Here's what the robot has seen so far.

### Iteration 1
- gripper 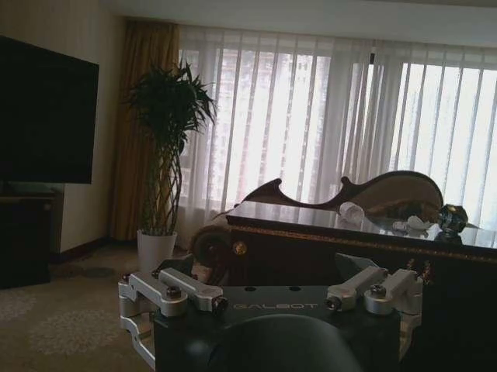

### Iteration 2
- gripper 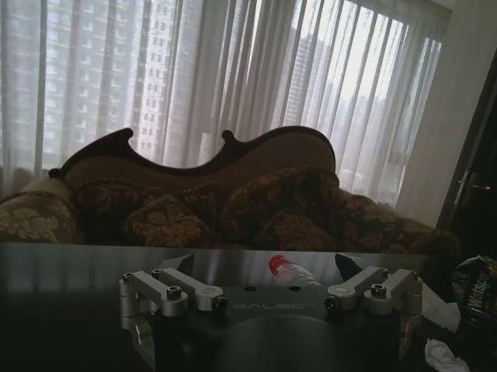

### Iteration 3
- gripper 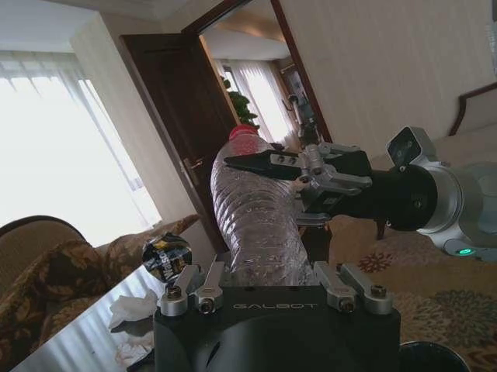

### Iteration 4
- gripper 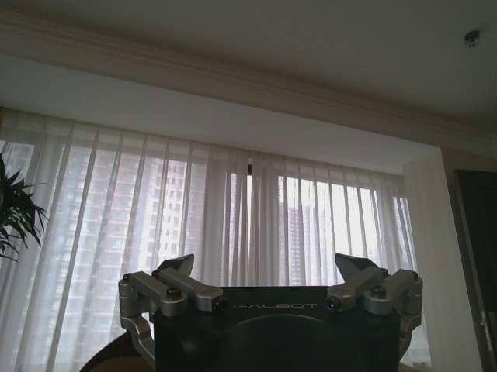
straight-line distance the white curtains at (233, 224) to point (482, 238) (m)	1.8
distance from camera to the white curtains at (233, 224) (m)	2.6
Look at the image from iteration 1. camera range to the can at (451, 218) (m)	1.1
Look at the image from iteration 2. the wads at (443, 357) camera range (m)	0.4
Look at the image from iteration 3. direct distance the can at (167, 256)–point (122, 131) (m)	2.2
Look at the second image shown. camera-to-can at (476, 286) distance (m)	0.5
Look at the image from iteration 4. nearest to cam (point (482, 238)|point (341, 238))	point (482, 238)
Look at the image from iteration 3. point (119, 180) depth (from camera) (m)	3.0
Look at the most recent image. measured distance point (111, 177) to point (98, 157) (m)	0.2
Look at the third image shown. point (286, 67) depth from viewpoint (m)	5.0
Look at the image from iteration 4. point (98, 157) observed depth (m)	2.4
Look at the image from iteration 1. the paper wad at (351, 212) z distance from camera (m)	1.0
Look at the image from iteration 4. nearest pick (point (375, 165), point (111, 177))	point (111, 177)
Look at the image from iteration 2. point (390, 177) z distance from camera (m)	3.1
